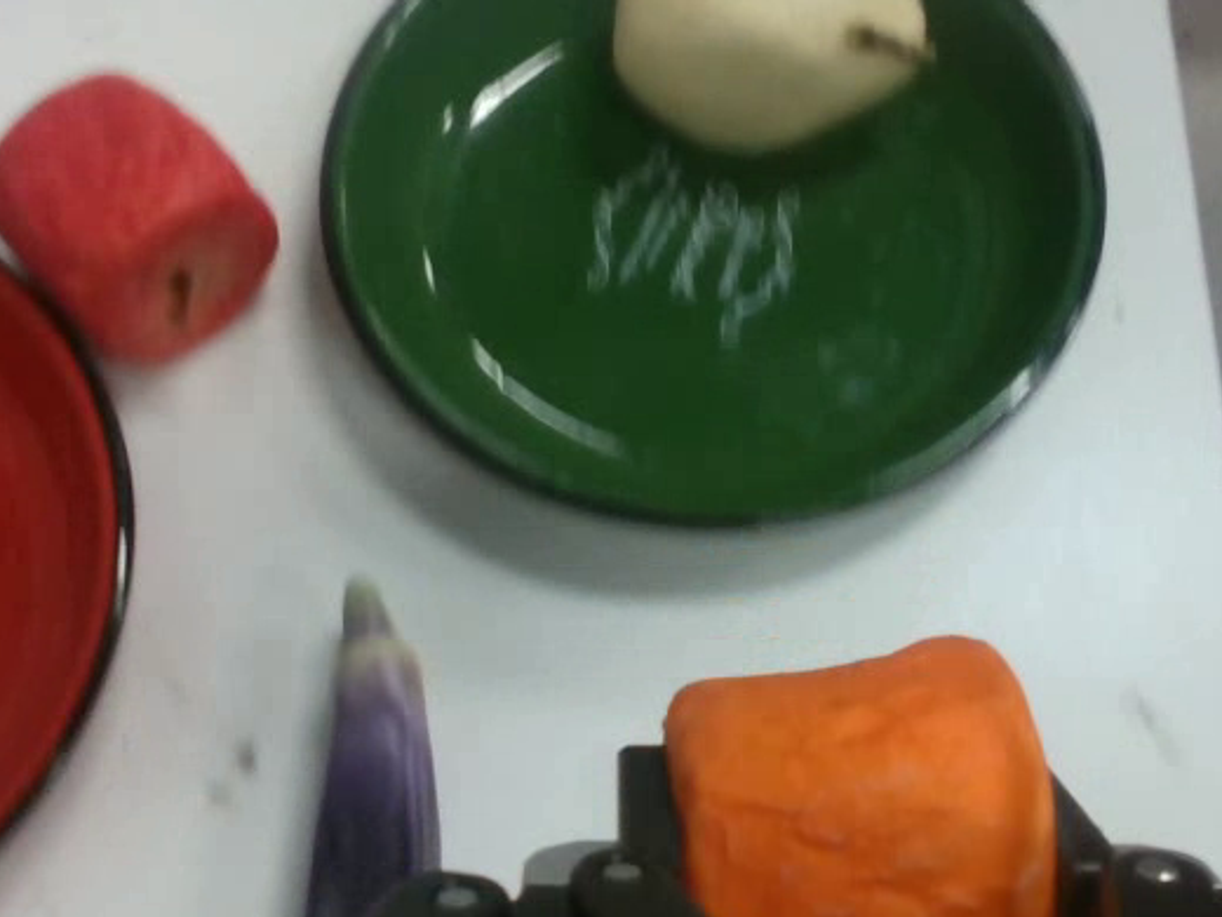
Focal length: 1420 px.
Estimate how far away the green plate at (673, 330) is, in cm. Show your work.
Real size ≈ 21.2 cm
Opposite edges: (330, 260), (1096, 260)
Size in pixels = 1096 − 330 = 766 px
Distance = focal length × real size / size in pixels = 1420 × 21.2 / 766 = 39.3 cm
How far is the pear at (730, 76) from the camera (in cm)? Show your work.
Real size ≈ 8.4 cm
Opposite edges: (621, 76), (912, 76)
Size in pixels = 912 − 621 = 291 px
Distance = focal length × real size / size in pixels = 1420 × 8.4 / 291 = 41.0 cm
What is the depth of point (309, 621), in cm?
39.7
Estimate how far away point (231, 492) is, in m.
0.410
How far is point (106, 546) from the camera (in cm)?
36.6
